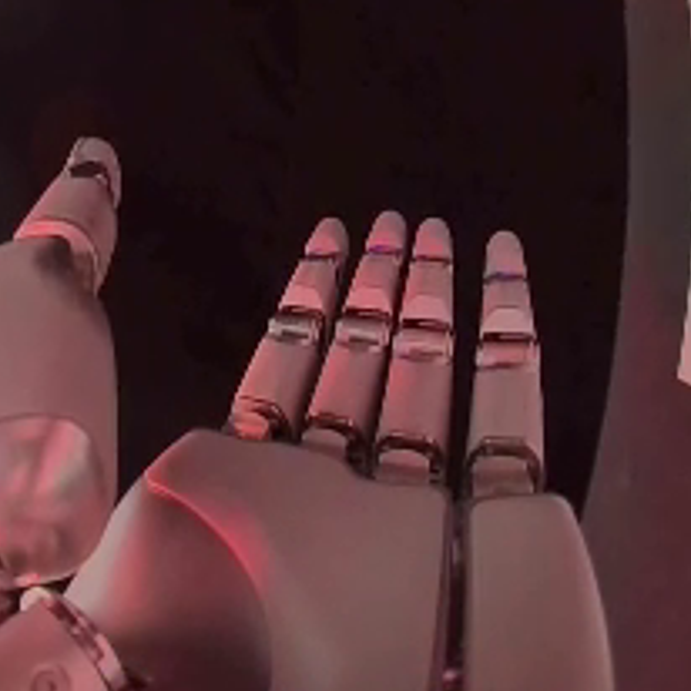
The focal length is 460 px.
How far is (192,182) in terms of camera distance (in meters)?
0.595

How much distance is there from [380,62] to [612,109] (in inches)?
12.57

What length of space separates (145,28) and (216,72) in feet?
0.460

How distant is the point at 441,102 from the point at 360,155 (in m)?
0.120

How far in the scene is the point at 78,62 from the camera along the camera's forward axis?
584mm

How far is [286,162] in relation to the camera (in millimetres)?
582

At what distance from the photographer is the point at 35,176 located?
622 millimetres

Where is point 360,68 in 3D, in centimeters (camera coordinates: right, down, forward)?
(3.0, -28.4, 55.8)

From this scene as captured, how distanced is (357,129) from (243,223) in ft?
0.601

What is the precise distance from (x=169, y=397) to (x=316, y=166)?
12.79 inches

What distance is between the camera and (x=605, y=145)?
0.544 metres

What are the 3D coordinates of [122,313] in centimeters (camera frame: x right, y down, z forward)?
(-32.7, -2.7, 62.9)

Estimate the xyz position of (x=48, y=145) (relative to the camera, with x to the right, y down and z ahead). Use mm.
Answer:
(-486, -248, 613)

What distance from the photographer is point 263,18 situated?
0.554m

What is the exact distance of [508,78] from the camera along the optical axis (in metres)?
0.546

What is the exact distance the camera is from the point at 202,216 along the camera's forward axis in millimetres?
602

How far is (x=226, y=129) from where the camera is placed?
0.580 m

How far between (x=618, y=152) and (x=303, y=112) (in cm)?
42.6
